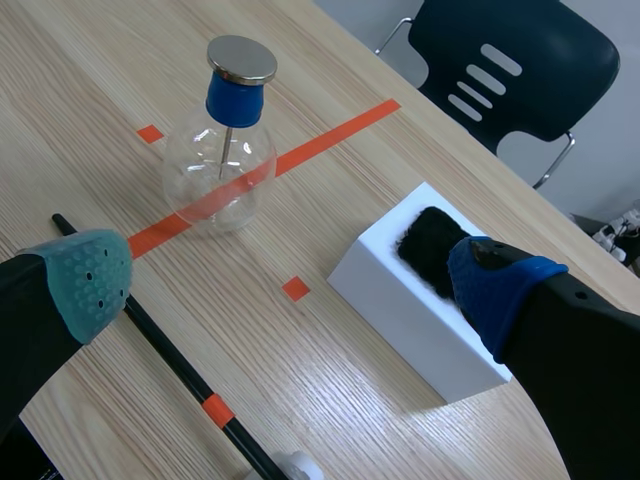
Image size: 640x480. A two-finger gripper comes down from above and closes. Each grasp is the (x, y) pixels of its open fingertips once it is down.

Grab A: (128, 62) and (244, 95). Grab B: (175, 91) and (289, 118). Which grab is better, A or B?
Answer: B

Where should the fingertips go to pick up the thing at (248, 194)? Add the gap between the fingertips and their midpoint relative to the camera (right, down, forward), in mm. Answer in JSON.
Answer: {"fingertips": [[188, 82], [267, 123]], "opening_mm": 61, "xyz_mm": [-69, -94, 272]}

